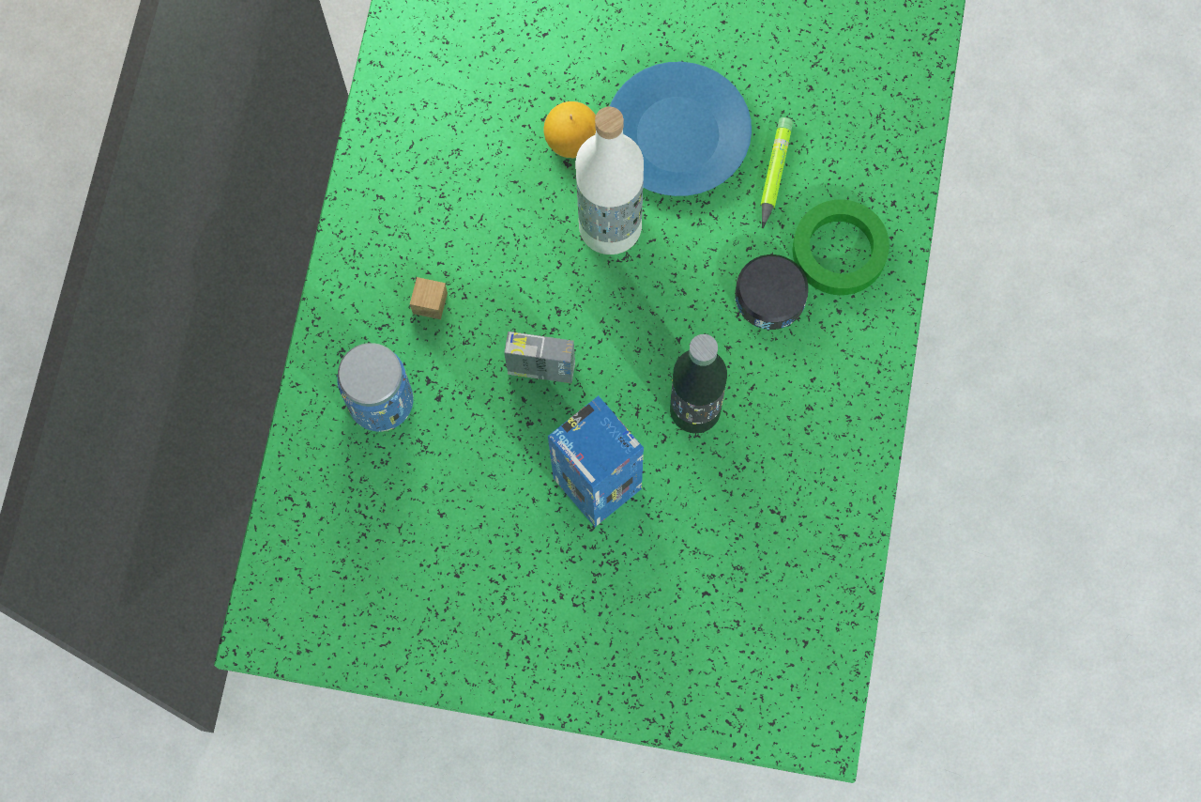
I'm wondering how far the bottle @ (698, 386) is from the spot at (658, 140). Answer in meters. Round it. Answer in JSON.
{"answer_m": 0.4}
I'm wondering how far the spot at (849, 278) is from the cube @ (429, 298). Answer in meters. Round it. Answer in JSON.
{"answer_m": 0.5}
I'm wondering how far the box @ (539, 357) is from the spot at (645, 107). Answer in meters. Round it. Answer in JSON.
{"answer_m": 0.4}
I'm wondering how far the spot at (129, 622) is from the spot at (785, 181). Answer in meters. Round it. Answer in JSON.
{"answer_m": 1.0}
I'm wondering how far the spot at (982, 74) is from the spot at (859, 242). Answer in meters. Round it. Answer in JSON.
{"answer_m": 1.0}
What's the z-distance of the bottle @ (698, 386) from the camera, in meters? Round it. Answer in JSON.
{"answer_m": 2.1}
